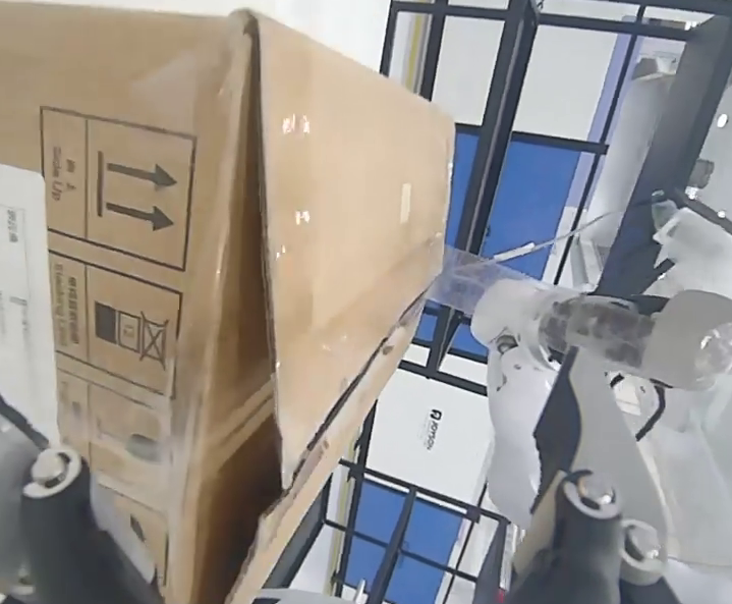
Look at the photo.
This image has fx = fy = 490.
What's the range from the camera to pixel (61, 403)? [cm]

13.9 centimetres

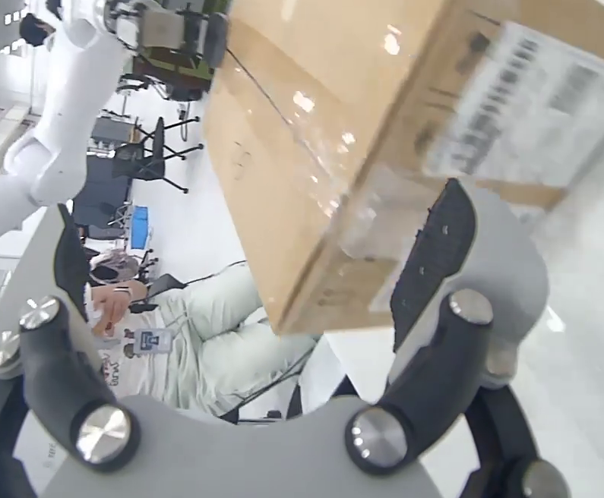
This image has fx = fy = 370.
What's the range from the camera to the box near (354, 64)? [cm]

17.7 centimetres

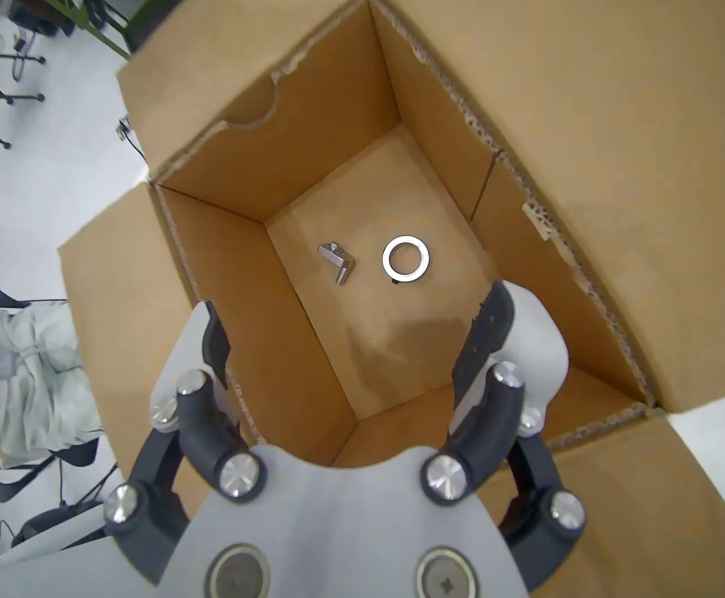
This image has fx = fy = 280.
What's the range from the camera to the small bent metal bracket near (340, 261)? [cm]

30.8 centimetres

